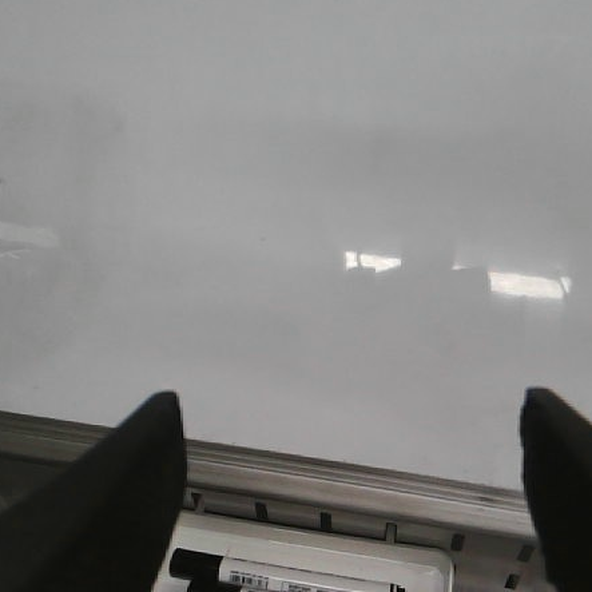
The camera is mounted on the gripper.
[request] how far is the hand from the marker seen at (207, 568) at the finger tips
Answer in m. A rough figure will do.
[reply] The gap between the jaw tips and the marker seen at (207, 568) is about 0.34 m.
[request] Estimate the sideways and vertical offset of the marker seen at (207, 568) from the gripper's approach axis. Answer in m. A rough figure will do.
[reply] To line the gripper up with the marker seen at (207, 568) in its own frame, it should move 0.09 m left and 0.25 m down.
